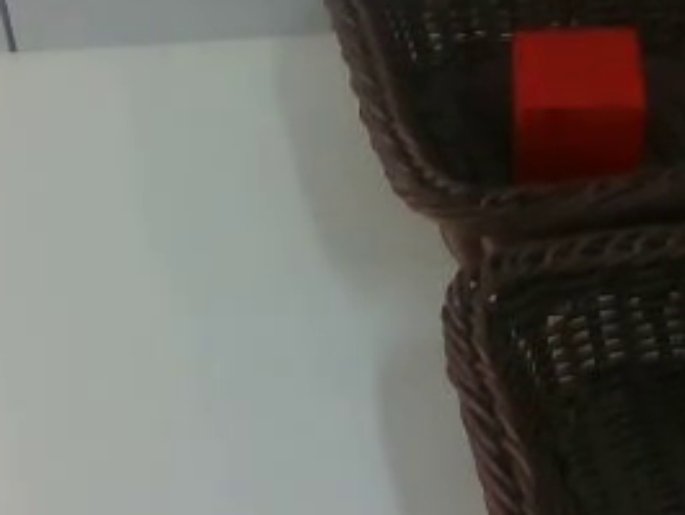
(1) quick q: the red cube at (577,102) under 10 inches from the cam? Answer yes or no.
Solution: No
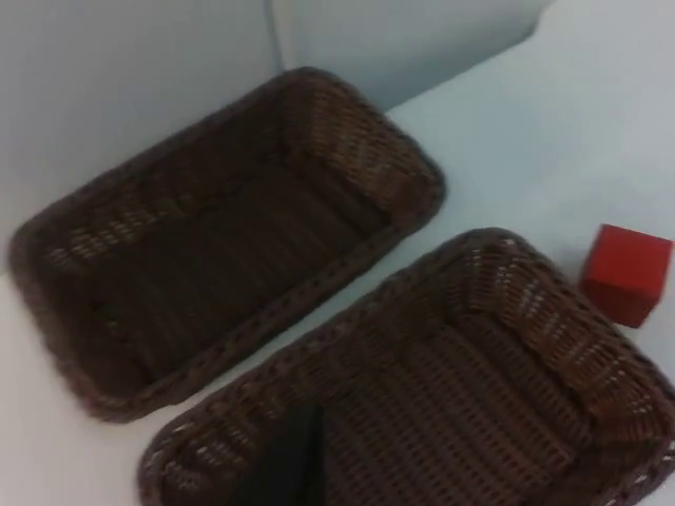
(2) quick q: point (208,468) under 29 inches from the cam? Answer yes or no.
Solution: Yes
